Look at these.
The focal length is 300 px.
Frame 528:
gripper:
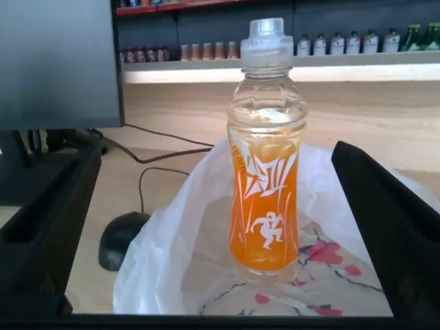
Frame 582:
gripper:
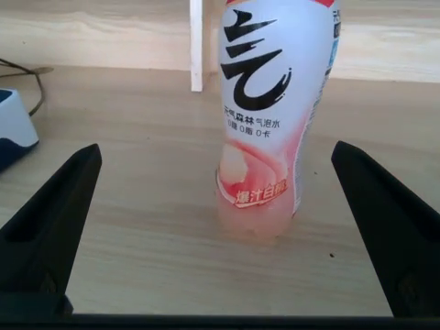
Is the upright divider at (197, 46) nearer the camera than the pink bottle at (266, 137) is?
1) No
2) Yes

1

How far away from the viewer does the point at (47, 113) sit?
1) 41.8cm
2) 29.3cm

1

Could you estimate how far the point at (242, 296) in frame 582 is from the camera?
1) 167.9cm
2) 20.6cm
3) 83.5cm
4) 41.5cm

2

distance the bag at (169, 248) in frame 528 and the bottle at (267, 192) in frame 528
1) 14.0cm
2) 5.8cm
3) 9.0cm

3

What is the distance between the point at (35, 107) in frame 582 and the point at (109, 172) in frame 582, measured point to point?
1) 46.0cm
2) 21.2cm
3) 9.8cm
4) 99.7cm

2

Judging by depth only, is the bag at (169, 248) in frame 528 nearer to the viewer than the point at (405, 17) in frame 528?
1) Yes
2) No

1

